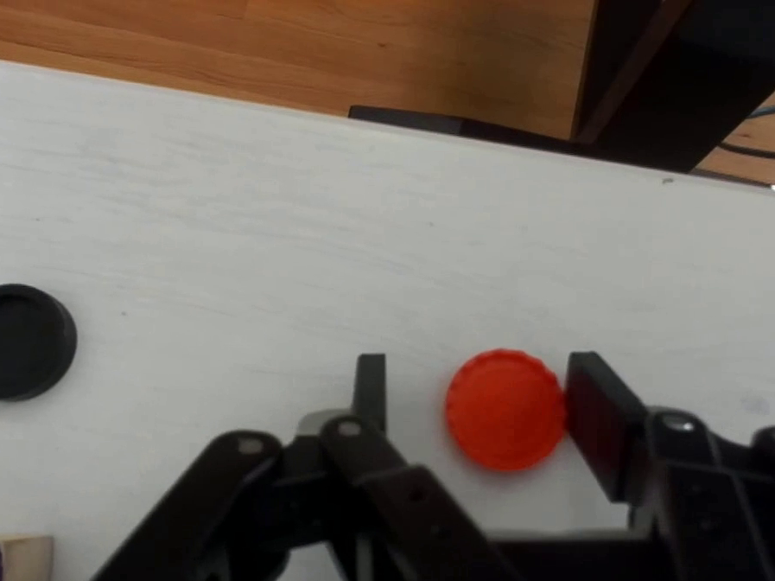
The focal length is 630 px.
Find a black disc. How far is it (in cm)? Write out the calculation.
Position in the image: (11, 341)
Edges: (5, 400), (16, 284)
Apparent size = sqrt((16 - 5)**2 + (400 - 284)**2) = 117 px
Actual size ~ 3.1 cm
Depth = focal length * actual size / apparent size = 630 * 3.1 / 117 = 16.7 cm
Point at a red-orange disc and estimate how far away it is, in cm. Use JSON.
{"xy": [505, 411], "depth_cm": 16.8}
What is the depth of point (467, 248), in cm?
18.4
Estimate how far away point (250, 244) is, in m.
0.18
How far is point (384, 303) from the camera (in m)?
0.18
